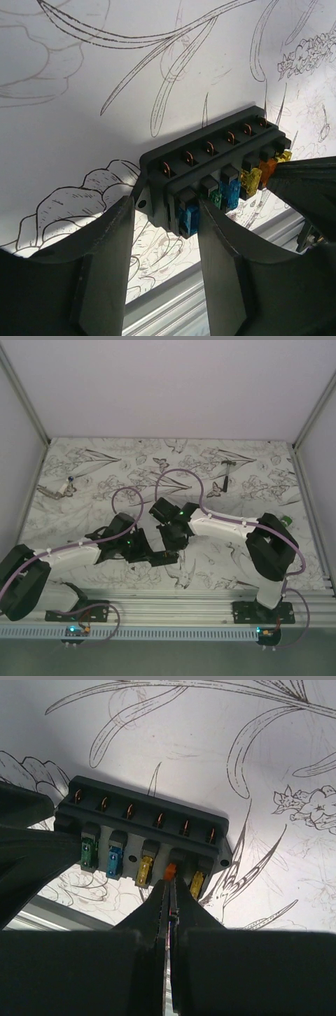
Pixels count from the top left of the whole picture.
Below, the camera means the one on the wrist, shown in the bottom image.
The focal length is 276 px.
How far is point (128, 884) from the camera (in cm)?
20.8
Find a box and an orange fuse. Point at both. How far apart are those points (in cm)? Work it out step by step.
Box: at (148, 824), depth ≈ 14.8 cm
Orange fuse: at (171, 870), depth ≈ 14.3 cm
Difference in the image plane ≈ 2.7 cm
Depth difference = 14.8 − 14.3 = 0.5 cm
Straight-line distance = √(difference in the image plane² + depth difference²) = √(2.7² + 0.5²) = 2.7 cm
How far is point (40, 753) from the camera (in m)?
0.155
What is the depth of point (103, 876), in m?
0.208
